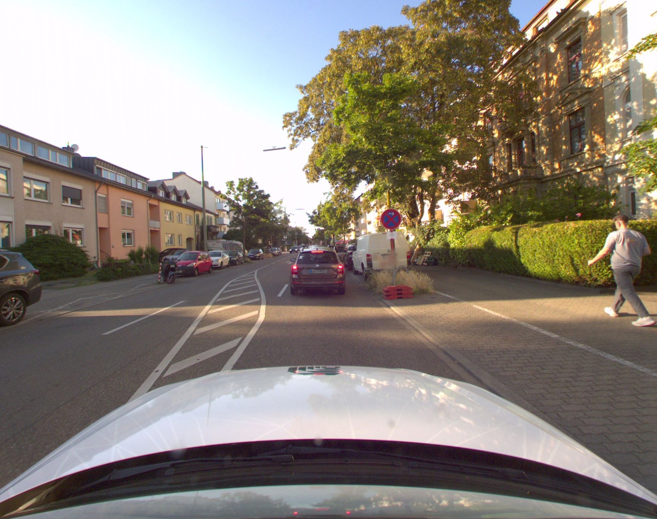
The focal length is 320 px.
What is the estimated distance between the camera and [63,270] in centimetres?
1844

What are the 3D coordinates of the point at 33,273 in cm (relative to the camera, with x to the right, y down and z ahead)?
(-767, 36, 795)

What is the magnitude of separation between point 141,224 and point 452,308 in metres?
35.0

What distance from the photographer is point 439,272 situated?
15.1 metres

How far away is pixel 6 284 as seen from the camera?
7.06 m

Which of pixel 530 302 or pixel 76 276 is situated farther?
pixel 76 276

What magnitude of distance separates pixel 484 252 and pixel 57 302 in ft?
50.9

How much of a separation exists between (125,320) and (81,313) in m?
2.58

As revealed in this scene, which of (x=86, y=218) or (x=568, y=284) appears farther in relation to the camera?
(x=86, y=218)

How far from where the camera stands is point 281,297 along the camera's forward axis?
379 inches

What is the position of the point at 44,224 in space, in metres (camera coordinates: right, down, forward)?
(-19.76, -2.42, 21.08)

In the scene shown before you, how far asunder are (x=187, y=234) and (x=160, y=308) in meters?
40.8

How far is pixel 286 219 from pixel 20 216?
112ft

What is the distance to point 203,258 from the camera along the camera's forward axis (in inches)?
799

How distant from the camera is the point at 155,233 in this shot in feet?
123

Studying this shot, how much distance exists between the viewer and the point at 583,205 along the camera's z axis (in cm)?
1470

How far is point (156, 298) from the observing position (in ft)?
35.3

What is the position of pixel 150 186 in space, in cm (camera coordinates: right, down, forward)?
(-2215, -892, 3819)

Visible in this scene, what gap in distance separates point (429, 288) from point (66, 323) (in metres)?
9.44

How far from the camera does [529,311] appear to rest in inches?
266

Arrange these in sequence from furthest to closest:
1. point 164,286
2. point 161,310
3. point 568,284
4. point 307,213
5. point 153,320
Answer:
point 307,213 → point 164,286 → point 568,284 → point 161,310 → point 153,320

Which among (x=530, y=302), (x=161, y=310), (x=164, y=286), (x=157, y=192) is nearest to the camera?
(x=530, y=302)

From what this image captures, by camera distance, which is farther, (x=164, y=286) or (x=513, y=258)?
(x=164, y=286)
